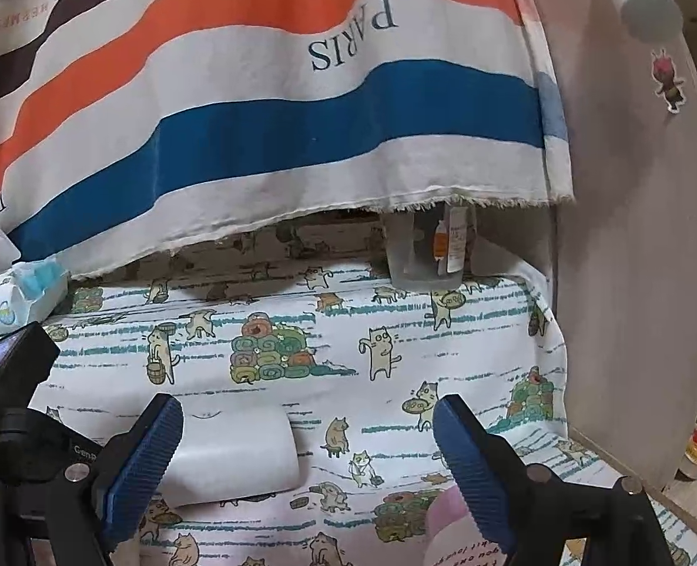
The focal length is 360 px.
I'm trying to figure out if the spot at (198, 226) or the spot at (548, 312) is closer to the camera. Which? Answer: spot at (198, 226)
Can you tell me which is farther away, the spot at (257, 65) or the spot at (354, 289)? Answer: spot at (354, 289)
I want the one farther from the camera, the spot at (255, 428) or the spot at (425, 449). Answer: spot at (425, 449)
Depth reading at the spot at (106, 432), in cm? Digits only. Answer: 28
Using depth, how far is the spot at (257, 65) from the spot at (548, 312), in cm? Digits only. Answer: 36
